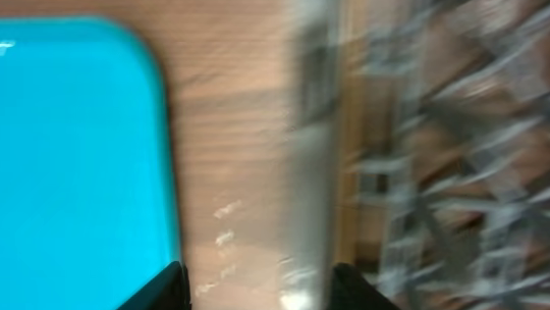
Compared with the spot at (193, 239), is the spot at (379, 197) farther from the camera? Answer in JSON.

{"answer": false}

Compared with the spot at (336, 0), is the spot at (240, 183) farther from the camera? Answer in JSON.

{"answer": true}

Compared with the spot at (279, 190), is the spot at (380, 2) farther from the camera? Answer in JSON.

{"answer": false}

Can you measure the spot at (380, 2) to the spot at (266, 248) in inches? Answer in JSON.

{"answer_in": 6.6}

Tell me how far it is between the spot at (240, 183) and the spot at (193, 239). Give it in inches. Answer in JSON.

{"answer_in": 2.4}

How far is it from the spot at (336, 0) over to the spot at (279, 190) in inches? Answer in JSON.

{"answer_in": 4.7}

